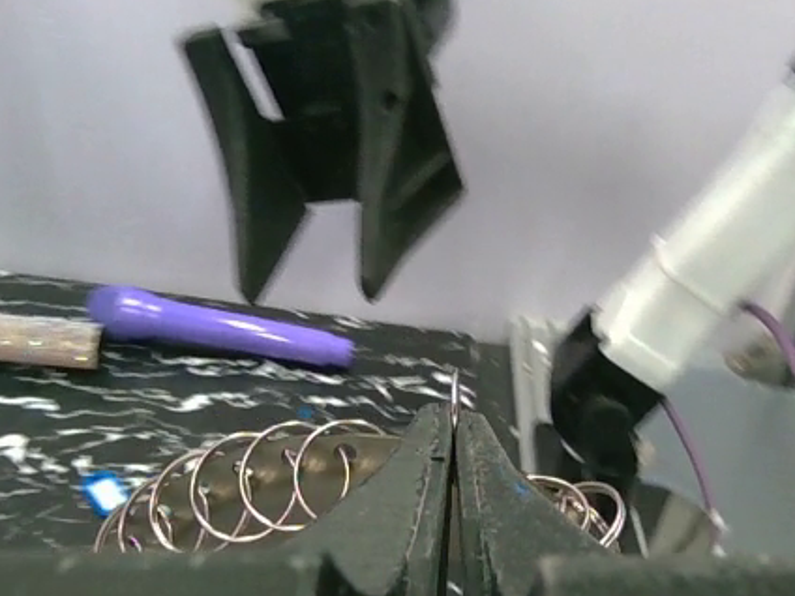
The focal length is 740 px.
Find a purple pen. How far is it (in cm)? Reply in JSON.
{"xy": [132, 313], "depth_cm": 63.8}
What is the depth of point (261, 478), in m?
0.536
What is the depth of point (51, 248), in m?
0.761
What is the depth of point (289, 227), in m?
0.364
